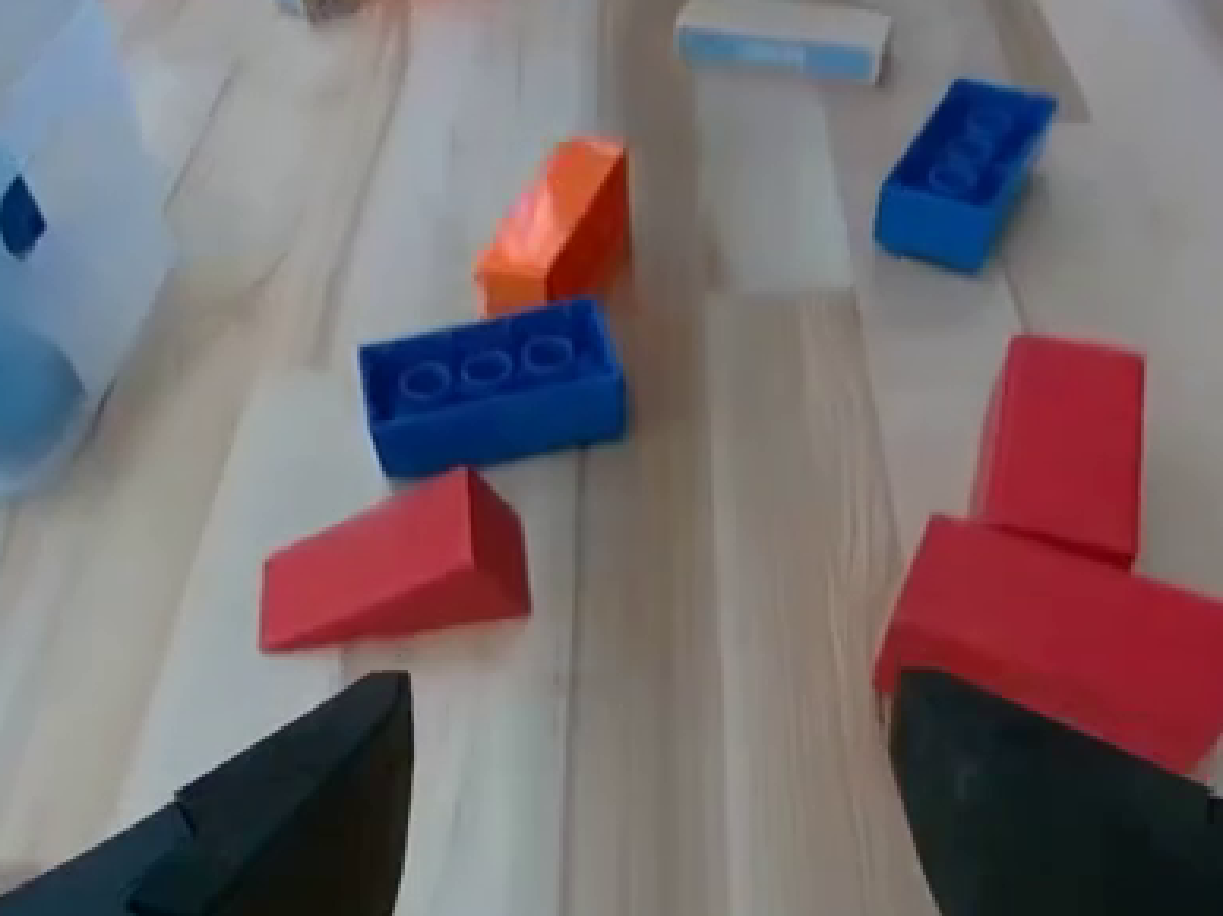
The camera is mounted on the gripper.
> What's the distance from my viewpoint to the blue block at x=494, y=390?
26.0 cm
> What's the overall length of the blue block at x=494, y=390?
6.6 cm
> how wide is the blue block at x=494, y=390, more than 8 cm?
no
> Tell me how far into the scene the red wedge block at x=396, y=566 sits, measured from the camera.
23.3 cm
